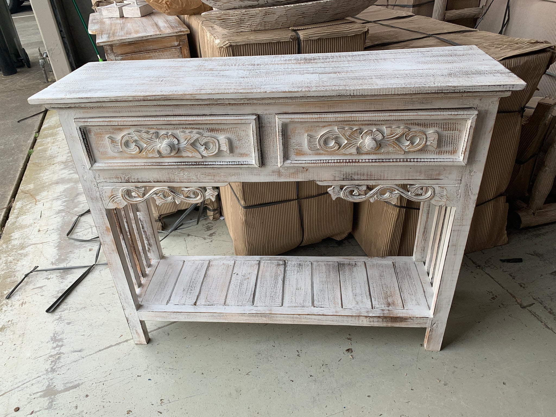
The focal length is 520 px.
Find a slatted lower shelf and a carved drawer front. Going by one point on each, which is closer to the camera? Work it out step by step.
Slatted lower shelf: pixel (289, 290), depth ≈ 165.5 cm
Carved drawer front: pixel (375, 137), depth ≈ 122.7 cm
Depths: 122.7 < 165.5
Answer: carved drawer front
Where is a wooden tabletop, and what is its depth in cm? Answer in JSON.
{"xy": [286, 75], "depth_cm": 126.6}
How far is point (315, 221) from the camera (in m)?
1.92
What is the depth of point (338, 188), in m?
1.32
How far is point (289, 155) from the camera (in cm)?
127.9
